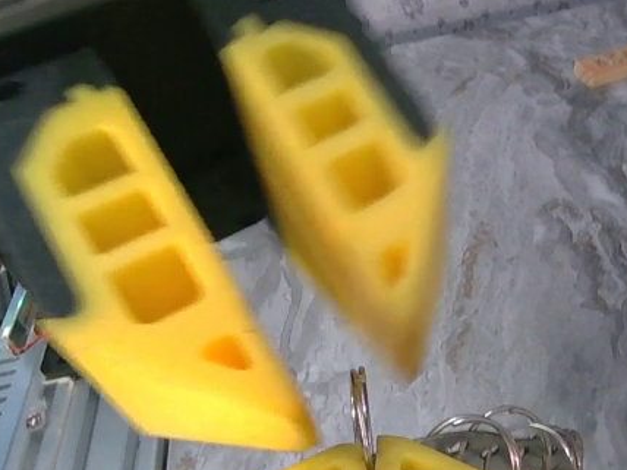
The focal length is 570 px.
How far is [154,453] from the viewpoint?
1.060 ft

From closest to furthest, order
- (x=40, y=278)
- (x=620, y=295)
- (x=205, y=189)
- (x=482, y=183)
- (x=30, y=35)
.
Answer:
(x=40, y=278) < (x=30, y=35) < (x=205, y=189) < (x=620, y=295) < (x=482, y=183)

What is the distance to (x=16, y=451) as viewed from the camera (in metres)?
0.34

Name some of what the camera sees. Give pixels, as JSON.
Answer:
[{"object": "thin silvery keyring", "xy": [361, 407]}]

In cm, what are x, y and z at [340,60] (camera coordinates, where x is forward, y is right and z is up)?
(10.2, 0.5, 3.1)

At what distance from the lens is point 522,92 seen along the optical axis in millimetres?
512

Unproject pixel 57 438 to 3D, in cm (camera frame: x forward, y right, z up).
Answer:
(34.4, -14.9, -12.0)

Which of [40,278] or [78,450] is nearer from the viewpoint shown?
[40,278]

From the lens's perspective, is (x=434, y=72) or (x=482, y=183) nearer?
(x=482, y=183)

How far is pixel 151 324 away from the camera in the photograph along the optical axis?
0.08m

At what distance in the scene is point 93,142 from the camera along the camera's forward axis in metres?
0.10

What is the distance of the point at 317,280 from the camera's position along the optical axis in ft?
0.38

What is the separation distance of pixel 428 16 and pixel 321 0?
603 millimetres

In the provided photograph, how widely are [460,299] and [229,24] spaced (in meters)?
0.28

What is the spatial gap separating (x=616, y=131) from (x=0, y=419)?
48.5 centimetres

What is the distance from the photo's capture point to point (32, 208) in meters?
0.09

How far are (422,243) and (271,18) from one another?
0.171ft

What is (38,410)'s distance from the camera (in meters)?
0.36
